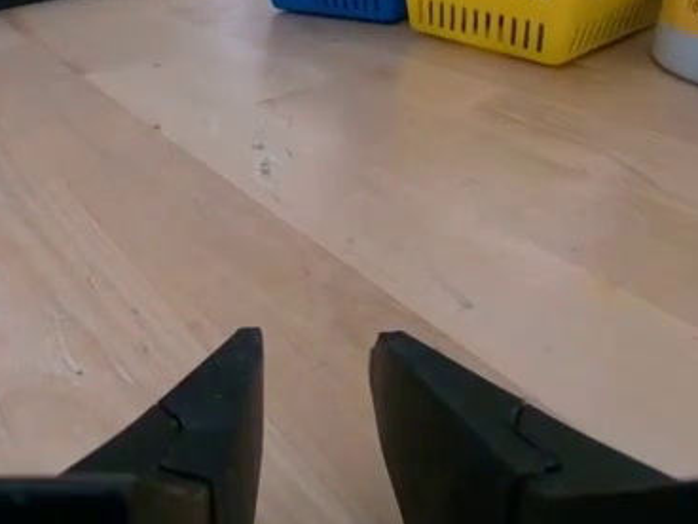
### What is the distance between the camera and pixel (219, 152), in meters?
around 0.225 meters

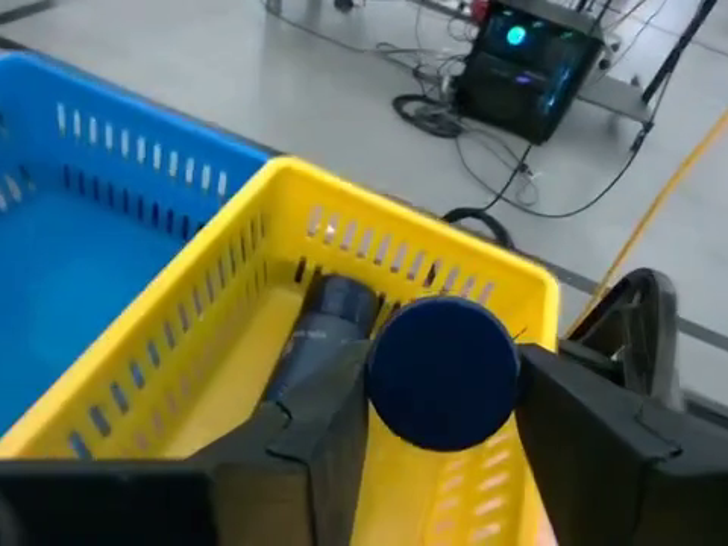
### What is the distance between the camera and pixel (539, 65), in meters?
around 1.926 meters

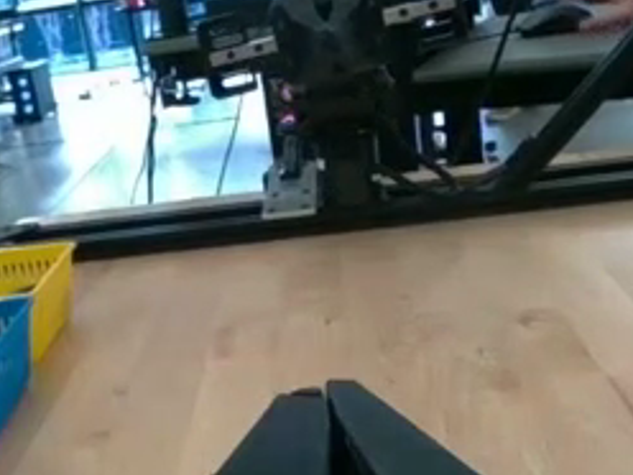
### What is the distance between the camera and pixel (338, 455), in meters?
around 0.088 meters

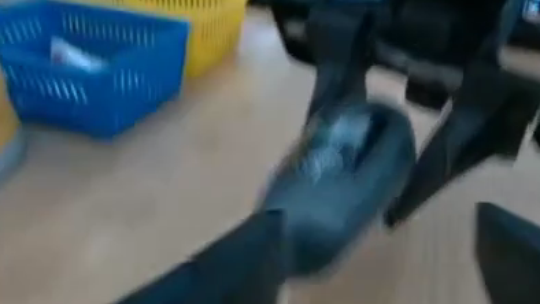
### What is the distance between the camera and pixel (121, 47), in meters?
around 0.406 meters

